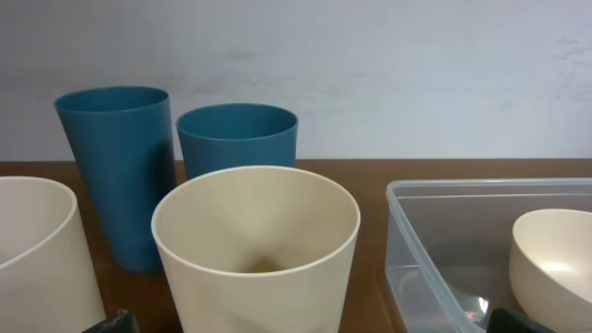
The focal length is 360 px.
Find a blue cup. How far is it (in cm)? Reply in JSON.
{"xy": [115, 120], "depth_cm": 27.9}
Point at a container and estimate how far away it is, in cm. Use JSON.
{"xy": [453, 217], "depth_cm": 35.9}
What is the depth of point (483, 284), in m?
0.37
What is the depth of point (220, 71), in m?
0.56
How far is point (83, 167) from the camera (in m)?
0.31
